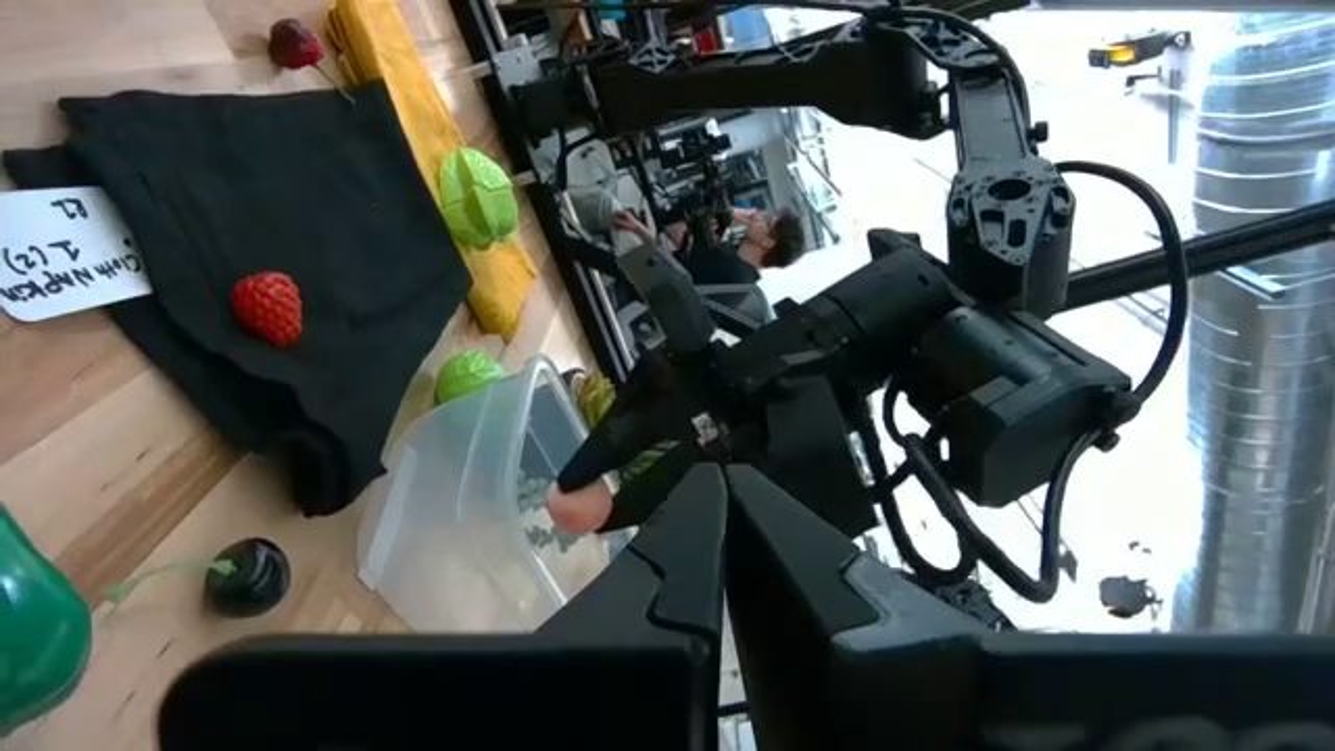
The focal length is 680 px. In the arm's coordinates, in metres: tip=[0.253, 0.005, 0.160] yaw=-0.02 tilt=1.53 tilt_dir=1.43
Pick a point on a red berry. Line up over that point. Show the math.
Red berry: at (265, 295)
Where the gripper would land: (20, 684)
Error right in the picture ≈ -0.032 m (measured in the arm's xy plane; from this camera angle, the point appears right of the landing spot)
Error up in the picture ≈ 0.154 m
Picture right, in the arm's axes = (cos(yaw), sin(yaw)) = (cos(-0.02), sin(-0.02)) = (1.000, -0.020)
Picture up, in the arm's axes = (-sin(yaw), cos(yaw)) = (0.020, 1.000)
Move = error right × picture right + error up × picture up = -0.032 × (1.000, -0.020) + 0.154 × (0.020, 1.000) = (-0.029, 0.155) m
Goal = tip + move = (0.253, 0.005) + (-0.029, 0.155) = (0.224, 0.160) m
Length of the move = √((-0.029)² + 0.155²) = 0.158 m
Lined up before moving (within 0.02 m)? 0.158 ≥ 0.02, so no
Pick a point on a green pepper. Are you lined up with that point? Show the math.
Green pepper: at (44, 608)
Where the gripper would land: (20, 684)
Error right in the picture ≈ -0.009 m (measured in the arm's xy plane; from this camera angle, the point appears right of the landing spot)
Error up in the picture ≈ 0.012 m
Picture right, in the arm's axes = (cos(yaw), sin(yaw)) = (cos(-0.02), sin(-0.02)) = (1.000, -0.020)
Picture up, in the arm's axes = (-sin(yaw), cos(yaw)) = (0.020, 1.000)
Move = error right × picture right + error up × picture up = -0.009 × (1.000, -0.020) + 0.012 × (0.020, 1.000) = (-0.009, 0.012) m
Goal = tip + move = (0.253, 0.005) + (-0.009, 0.012) = (0.244, 0.017) m
Length of the move = √((-0.009)² + 0.012²) = 0.015 m
Lined up (within 0.02 m)? 0.015 < 0.02, so yes
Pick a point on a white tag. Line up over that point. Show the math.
White tag: at (71, 261)
Where the gripper would land: (20, 684)
Error right in the picture ≈ -0.067 m (measured in the arm's xy plane; from this camera angle, the point appears right of the landing spot)
Error up in the picture ≈ 0.106 m
Picture right, in the arm's axes = (cos(yaw), sin(yaw)) = (cos(-0.02), sin(-0.02)) = (1.000, -0.020)
Picture up, in the arm's axes = (-sin(yaw), cos(yaw)) = (0.020, 1.000)
Move = error right × picture right + error up × picture up = -0.067 × (1.000, -0.020) + 0.106 × (0.020, 1.000) = (-0.065, 0.107) m
Goal = tip + move = (0.253, 0.005) + (-0.065, 0.107) = (0.188, 0.112) m
Length of the move = √((-0.065)² + 0.107²) = 0.125 m
Lined up before moving (within 0.02 m)? 0.125 ≥ 0.02, so no
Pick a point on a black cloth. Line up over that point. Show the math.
Black cloth: at (257, 184)
Where the gripper would land: (20, 684)
Error right in the picture ≈ -0.069 m (measured in the arm's xy plane; from this camera angle, the point appears right of the landing spot)
Error up in the picture ≈ 0.204 m
Picture right, in the arm's axes = (cos(yaw), sin(yaw)) = (cos(-0.02), sin(-0.02)) = (1.000, -0.020)
Picture up, in the arm's axes = (-sin(yaw), cos(yaw)) = (0.020, 1.000)
Move = error right × picture right + error up × picture up = -0.069 × (1.000, -0.020) + 0.204 × (0.020, 1.000) = (-0.065, 0.205) m
Goal = tip + move = (0.253, 0.005) + (-0.065, 0.205) = (0.188, 0.210) m
Length of the move = √((-0.065)² + 0.205²) = 0.215 m
Lined up before moving (within 0.02 m)? 0.215 ≥ 0.02, so no
